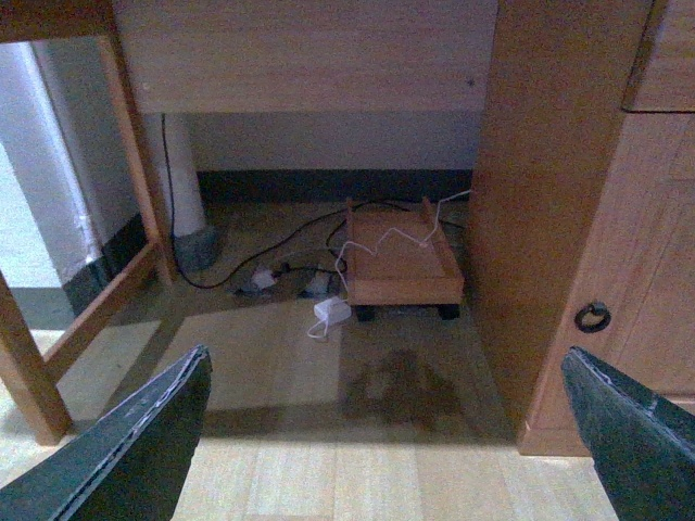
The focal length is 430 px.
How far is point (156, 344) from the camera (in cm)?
90.1
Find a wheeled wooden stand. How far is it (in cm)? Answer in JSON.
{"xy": [408, 274], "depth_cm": 101.9}
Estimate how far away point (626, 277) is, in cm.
49.0
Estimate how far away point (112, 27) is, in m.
0.787
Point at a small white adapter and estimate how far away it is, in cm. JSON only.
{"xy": [333, 309], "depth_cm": 96.2}
